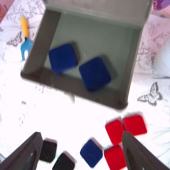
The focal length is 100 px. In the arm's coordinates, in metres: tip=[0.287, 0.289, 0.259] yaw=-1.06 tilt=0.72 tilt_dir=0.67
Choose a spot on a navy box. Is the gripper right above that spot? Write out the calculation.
Navy box: pixel (91, 153)
Where the gripper would land: (92, 117)
Gap right in the image ≈ -0.003 m
Gap up in the image ≈ -0.098 m
Image right, in the arm's axes = (cos(yaw), sin(yaw)) = (cos(-1.06), sin(-1.06)) = (0.489, -0.872)
Image up, in the arm's axes = (-sin(yaw), cos(yaw)) = (0.872, 0.489)
Move = gap right * image right + gap up * image up = -0.003 * (0.489, -0.872) + (-0.098) * (0.872, 0.489) = (-0.087, -0.045) m
Goal = tip + move = (0.287, 0.289) + (-0.087, -0.045) = (0.200, 0.244) m
Distance to move = sqrt((-0.087)^2 + (-0.045)^2) = 0.098 m
Lined up (within 0.02 m)? 0.098 >= 0.02, so no
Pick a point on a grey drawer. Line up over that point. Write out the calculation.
Grey drawer: pixel (39, 41)
Where the gripper would land: (92, 117)
Gap right in the image ≈ -0.101 m
Gap up in the image ≈ 0.157 m
Image right, in the arm's axes = (cos(yaw), sin(yaw)) = (cos(-1.06), sin(-1.06)) = (0.489, -0.872)
Image up, in the arm's axes = (-sin(yaw), cos(yaw)) = (0.872, 0.489)
Move = gap right * image right + gap up * image up = -0.101 * (0.489, -0.872) + 0.157 * (0.872, 0.489) = (0.088, 0.165) m
Goal = tip + move = (0.287, 0.289) + (0.088, 0.165) = (0.375, 0.454) m
Distance to move = sqrt(0.088^2 + 0.165^2) = 0.187 m
Lined up to begin with (within 0.02 m)? 0.187 >= 0.02, so no
